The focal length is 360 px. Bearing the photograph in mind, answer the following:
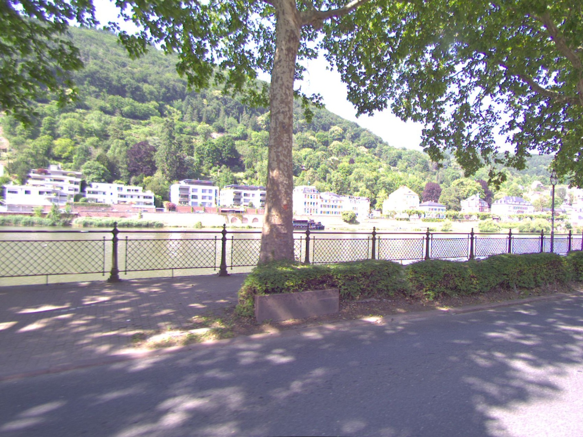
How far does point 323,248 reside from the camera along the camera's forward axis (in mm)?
10815

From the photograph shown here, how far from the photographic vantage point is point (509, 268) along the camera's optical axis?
8.46 metres

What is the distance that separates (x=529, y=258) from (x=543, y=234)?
377 inches

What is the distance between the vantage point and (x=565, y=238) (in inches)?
681

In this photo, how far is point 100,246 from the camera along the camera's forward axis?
324 inches

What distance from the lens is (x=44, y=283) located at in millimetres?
7591

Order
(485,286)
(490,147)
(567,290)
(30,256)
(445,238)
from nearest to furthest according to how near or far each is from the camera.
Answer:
1. (30,256)
2. (485,286)
3. (567,290)
4. (445,238)
5. (490,147)

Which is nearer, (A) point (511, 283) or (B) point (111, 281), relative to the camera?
(B) point (111, 281)

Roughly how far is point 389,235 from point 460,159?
23.1 ft

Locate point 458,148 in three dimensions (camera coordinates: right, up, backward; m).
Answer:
(8.39, 3.37, -17.64)

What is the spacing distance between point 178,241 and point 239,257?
168 centimetres

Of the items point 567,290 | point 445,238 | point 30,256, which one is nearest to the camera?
point 30,256

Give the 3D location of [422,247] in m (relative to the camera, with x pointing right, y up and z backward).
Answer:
(4.77, -1.01, -12.77)

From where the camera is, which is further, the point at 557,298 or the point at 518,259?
the point at 518,259

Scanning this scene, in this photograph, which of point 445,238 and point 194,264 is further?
point 445,238

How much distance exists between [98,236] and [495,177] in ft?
53.6

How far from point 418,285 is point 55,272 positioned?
7.82m

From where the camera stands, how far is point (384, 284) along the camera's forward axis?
270 inches

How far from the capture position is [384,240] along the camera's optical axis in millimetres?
12026

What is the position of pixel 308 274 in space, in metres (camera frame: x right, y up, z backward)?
(0.29, -0.91, -6.02)

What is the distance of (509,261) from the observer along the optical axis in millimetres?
8452

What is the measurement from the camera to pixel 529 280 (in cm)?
887

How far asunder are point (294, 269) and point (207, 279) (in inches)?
125
